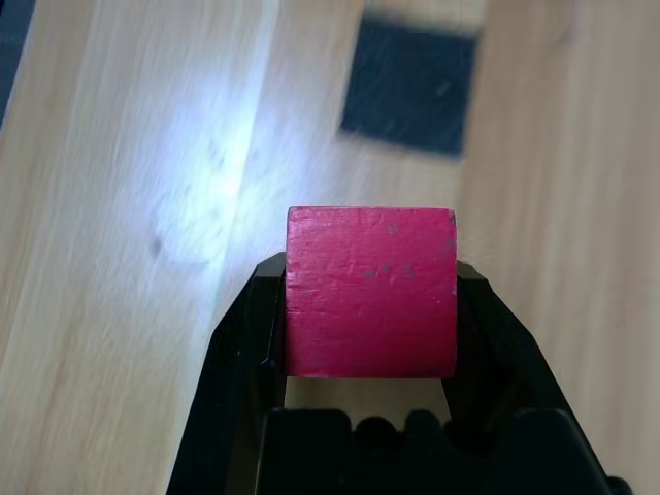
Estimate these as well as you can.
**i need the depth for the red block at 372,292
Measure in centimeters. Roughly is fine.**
10

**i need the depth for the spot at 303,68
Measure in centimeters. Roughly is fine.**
16

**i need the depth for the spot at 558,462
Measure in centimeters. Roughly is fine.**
5

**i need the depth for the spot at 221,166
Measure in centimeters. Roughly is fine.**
16

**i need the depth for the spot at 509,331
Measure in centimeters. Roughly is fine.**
9

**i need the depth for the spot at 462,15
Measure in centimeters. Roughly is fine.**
17

